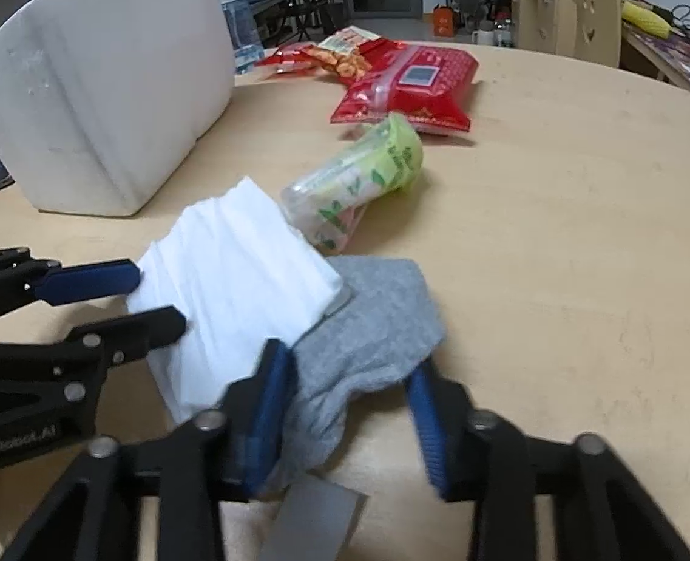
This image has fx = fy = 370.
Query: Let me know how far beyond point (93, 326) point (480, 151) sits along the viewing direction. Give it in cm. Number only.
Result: 9.5
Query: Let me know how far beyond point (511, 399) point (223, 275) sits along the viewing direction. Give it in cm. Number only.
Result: 2.7
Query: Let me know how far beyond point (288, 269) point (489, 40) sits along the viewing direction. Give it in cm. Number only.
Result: 184.0
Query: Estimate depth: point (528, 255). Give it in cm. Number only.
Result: 16.0
